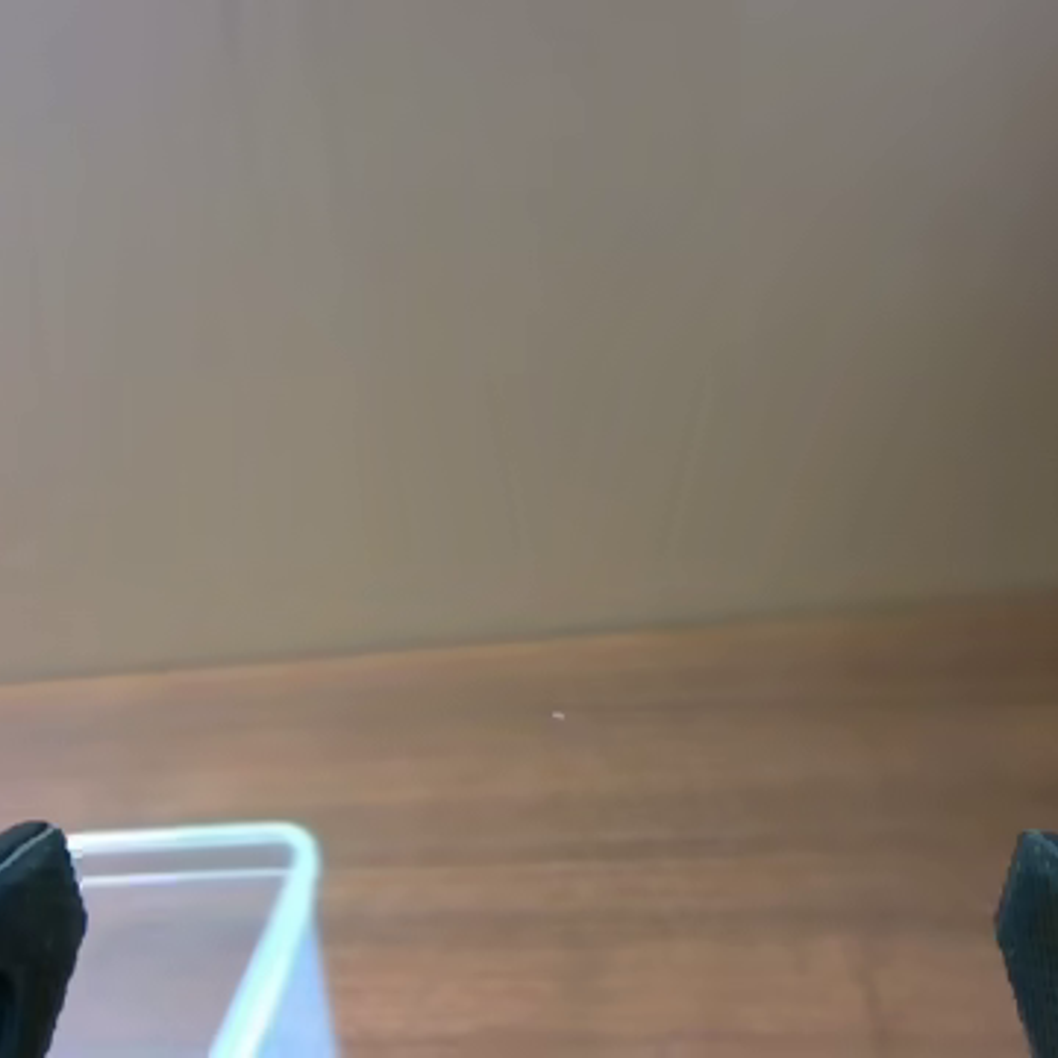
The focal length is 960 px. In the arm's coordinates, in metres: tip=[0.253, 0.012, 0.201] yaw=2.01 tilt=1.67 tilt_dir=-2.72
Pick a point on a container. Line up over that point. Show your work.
Container: at (195, 983)
Spot straight below the gripper: below the picture
Gap right in the picture ≈ -0.149 m
Gap up in the picture ≈ 0.185 m
Picture right, in the arm's axes = (cos(yaw), sin(yaw)) = (cos(2.01), sin(2.01)) = (-0.425, 0.905)
Picture up, in the arm's axes = (-sin(yaw), cos(yaw)) = (-0.905, -0.425)
Move = gap right × picture right + gap up × picture up = -0.149 × (-0.425, 0.905) + 0.185 × (-0.905, -0.425) = (-0.104, -0.213) m
New position = tip + move = (0.253, 0.012) + (-0.104, -0.213) = (0.149, -0.201) m
Length of the move = √((-0.104)² + (-0.213)²) = 0.237 m
Lined up to begin with (within 0.02 m)? 0.237 ≥ 0.02, so no
